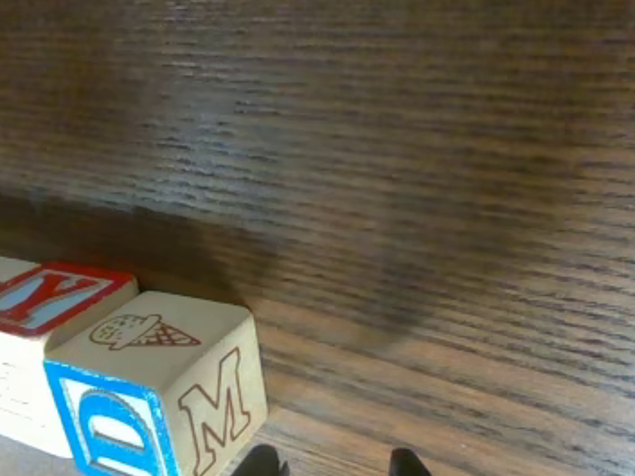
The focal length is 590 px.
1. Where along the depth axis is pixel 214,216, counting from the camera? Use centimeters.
12.2
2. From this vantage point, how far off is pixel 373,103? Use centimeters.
9.8
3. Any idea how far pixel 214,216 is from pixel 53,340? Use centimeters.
4.0
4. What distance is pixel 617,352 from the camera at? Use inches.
3.7
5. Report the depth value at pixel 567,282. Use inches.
3.7
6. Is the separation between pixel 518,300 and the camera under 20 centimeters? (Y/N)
Y
